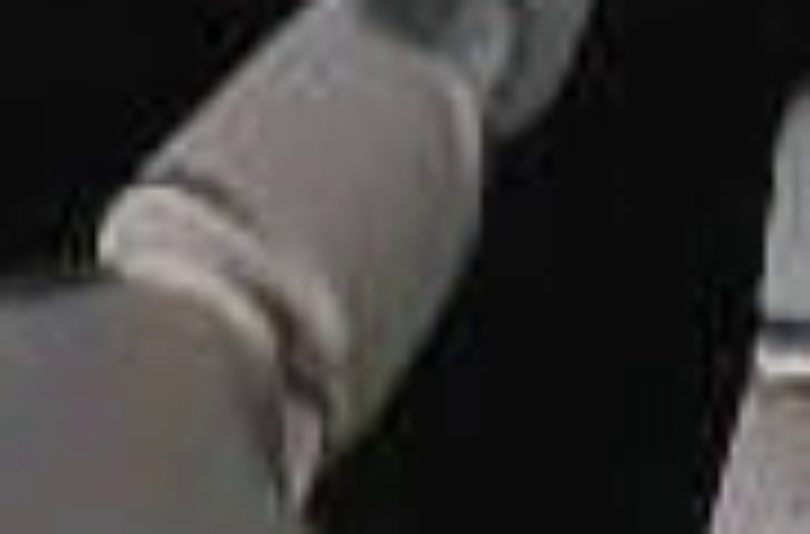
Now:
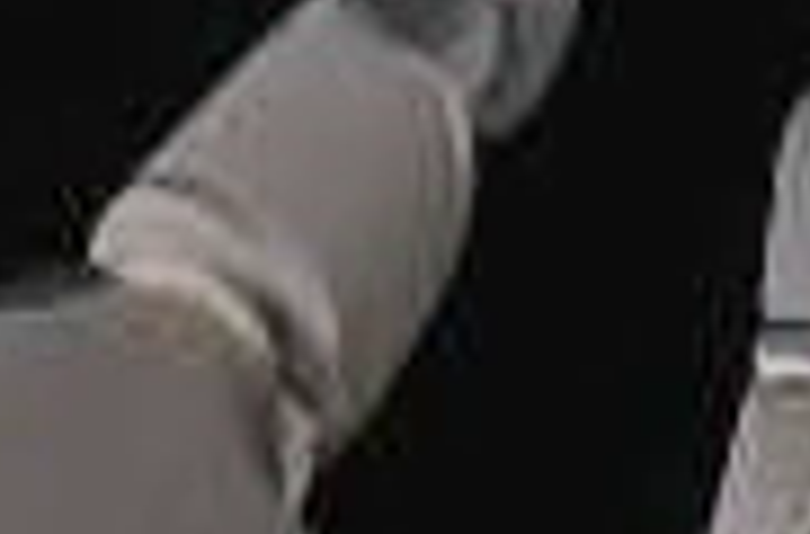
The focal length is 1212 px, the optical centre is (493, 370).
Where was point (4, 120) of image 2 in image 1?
[13, 54]
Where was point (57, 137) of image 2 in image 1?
[65, 71]
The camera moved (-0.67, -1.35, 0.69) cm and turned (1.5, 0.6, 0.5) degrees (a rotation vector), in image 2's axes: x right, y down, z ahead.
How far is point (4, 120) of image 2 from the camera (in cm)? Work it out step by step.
Same point in image 1: (13, 54)
Lens distortion: too large to triangulate
Estimated depth ≈ 74.3 cm
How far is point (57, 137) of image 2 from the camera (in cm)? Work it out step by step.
Same point in image 1: (65, 71)
Lens distortion: too large to triangulate
Estimated depth ≈ 72.7 cm
